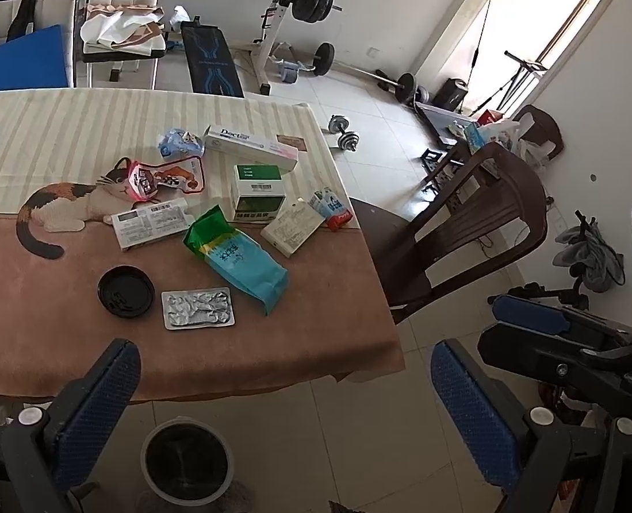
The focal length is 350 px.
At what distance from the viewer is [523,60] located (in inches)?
114.08

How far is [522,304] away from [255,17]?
2.673 metres

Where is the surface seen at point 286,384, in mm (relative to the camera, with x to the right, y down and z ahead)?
(-46, 216, 569)

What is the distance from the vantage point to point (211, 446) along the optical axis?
0.868 meters

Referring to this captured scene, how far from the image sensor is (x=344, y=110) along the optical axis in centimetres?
247.9

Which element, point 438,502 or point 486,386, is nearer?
point 486,386

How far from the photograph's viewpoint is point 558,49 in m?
2.766

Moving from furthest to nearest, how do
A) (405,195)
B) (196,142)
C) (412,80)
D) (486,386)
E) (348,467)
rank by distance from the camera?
1. (412,80)
2. (405,195)
3. (348,467)
4. (196,142)
5. (486,386)

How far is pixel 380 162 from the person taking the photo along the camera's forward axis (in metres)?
2.283

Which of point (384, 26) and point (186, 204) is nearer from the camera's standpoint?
point (186, 204)

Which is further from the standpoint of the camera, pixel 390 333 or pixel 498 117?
pixel 498 117

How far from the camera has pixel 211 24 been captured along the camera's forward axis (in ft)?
6.839

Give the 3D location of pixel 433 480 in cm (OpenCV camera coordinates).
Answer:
(53.3, 97.9, 126.0)

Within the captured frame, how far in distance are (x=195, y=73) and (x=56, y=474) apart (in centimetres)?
213.0

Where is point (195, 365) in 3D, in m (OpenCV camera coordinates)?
(-0.173, 0.163, 0.482)

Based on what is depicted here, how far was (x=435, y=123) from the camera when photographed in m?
2.871

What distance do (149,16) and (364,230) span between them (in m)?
1.491

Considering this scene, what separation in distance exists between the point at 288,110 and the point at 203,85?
45.07 inches

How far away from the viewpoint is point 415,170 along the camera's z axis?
2421 mm

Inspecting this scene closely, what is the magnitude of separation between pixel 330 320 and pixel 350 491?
3.019ft

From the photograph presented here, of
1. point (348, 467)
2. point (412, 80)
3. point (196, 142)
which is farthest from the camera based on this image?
point (412, 80)

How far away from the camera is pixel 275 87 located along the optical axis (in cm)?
229.2

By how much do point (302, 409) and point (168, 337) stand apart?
34.73 inches
